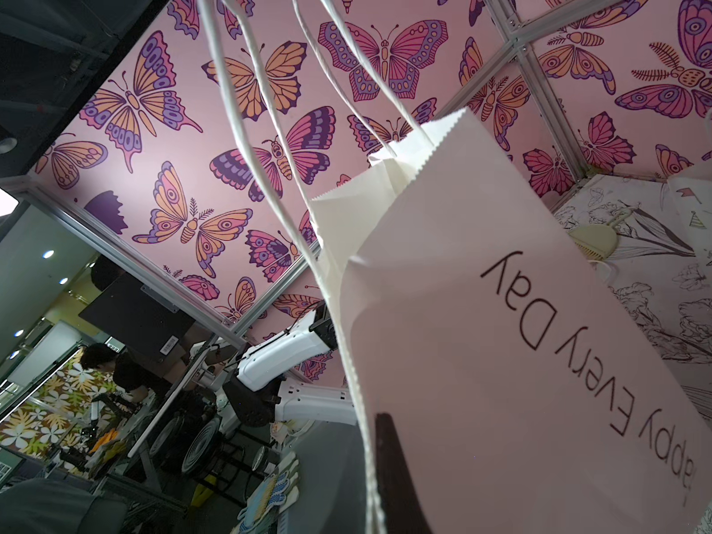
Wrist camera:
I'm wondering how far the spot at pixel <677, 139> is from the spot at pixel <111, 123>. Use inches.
46.5 in.

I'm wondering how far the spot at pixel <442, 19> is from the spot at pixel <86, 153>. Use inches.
33.5 in.

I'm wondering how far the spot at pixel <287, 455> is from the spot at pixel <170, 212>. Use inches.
29.1 in.

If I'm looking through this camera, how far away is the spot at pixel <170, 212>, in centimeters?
75.6 cm.

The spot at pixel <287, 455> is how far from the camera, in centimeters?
95.7 cm.

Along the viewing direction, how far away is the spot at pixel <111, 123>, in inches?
26.8 in.

